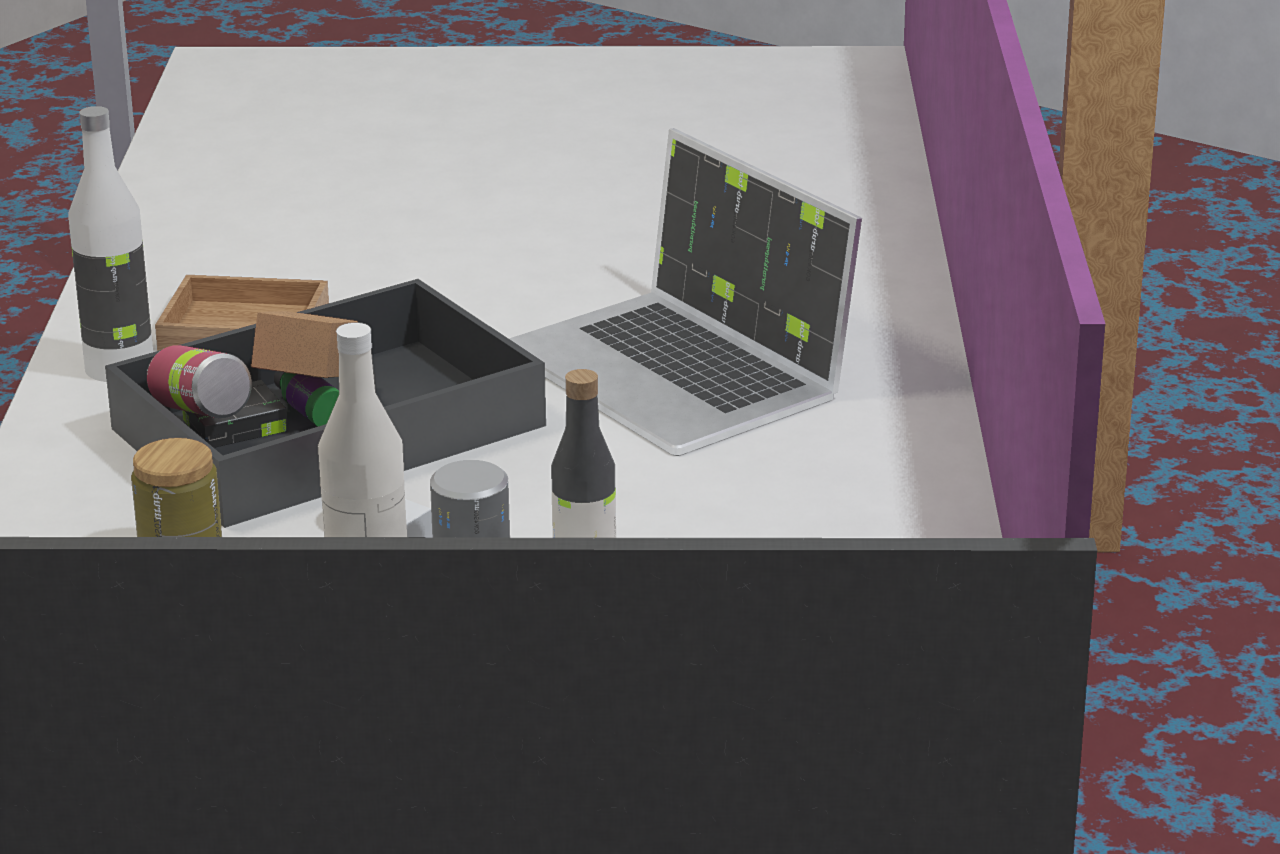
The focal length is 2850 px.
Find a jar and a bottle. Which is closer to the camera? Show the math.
Jar: pixel (175, 490), depth ≈ 271.9 cm
Bottle: pixel (308, 395), depth ≈ 299.8 cm
Depths: 271.9 < 299.8
Closer to the camera: jar
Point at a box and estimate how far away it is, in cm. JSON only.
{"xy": [245, 422], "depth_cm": 297.7}
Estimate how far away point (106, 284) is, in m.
3.06
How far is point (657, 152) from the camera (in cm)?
369.9
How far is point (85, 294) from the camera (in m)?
3.08
